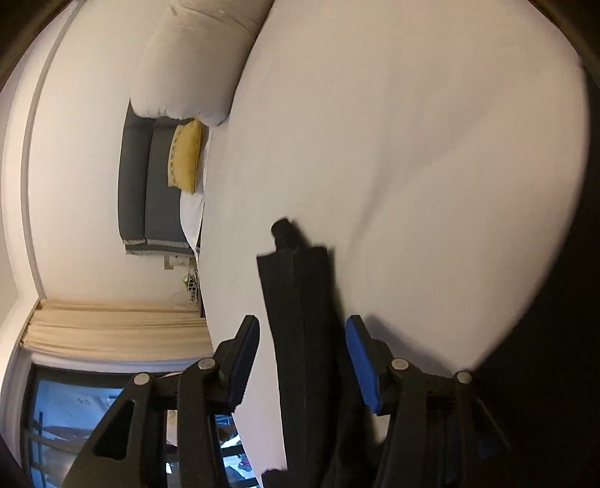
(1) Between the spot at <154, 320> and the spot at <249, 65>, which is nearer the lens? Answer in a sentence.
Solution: It looks like the spot at <249, 65> is nearer.
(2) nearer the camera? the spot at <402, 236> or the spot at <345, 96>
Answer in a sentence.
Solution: It's the spot at <402, 236>.
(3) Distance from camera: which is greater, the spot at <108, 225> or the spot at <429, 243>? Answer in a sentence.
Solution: The spot at <108, 225> is further.
